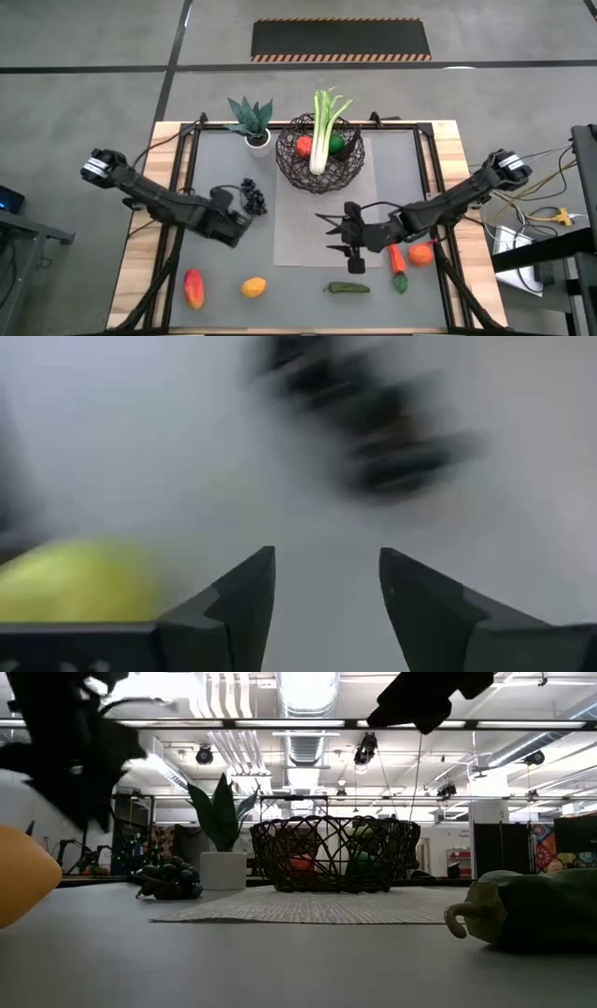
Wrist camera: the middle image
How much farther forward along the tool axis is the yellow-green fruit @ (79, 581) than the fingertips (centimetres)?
5.0 cm
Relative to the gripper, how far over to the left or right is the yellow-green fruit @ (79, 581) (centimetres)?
left 13.7 cm
